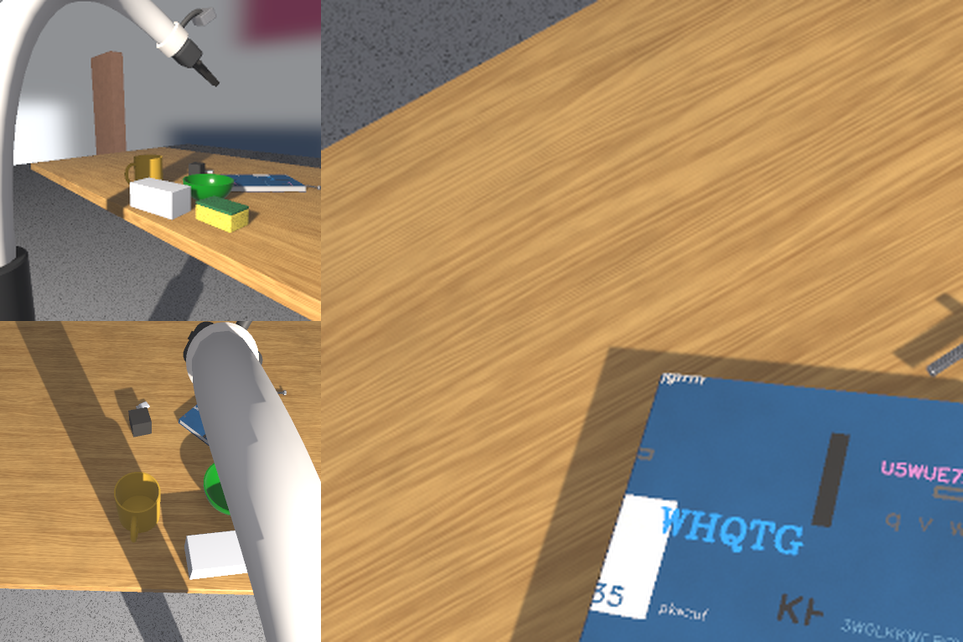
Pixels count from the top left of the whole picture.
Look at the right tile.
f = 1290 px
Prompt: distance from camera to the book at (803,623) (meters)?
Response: Approximately 0.450 meters

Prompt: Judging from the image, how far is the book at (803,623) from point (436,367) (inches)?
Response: Approximately 8.3 inches

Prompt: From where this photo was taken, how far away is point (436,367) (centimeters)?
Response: Approximately 57.6 centimeters

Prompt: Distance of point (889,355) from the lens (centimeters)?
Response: Approximately 53.0 centimeters

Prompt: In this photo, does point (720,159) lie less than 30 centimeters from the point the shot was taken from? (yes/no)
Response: No

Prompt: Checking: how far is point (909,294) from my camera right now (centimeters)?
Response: Approximately 54.7 centimeters

